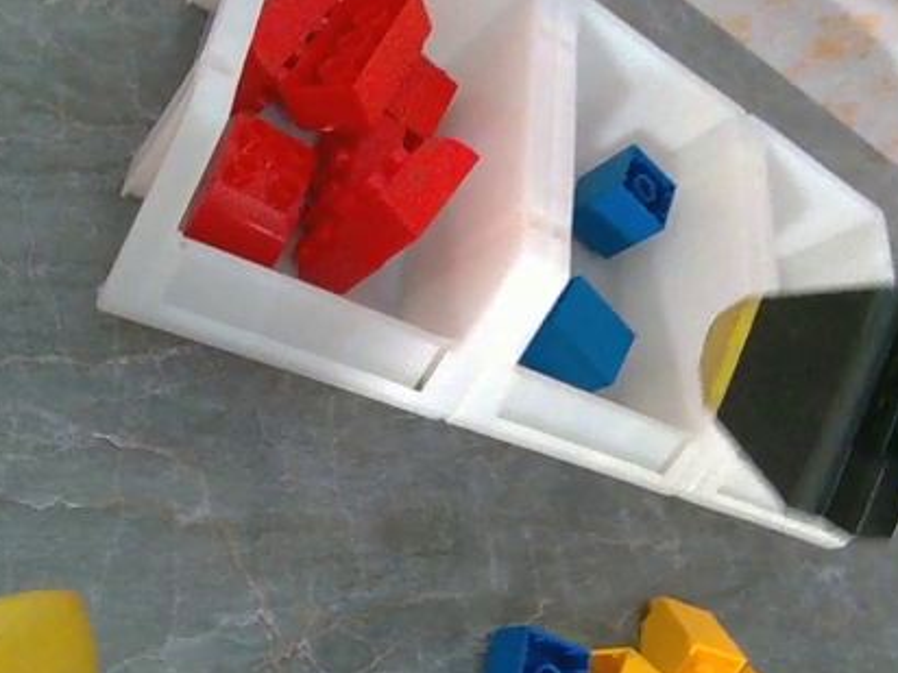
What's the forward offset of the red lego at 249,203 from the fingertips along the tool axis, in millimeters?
Roughly 210 mm.
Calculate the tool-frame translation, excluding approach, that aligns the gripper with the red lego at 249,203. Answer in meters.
Left: 0.089 m; down: 0.022 m.
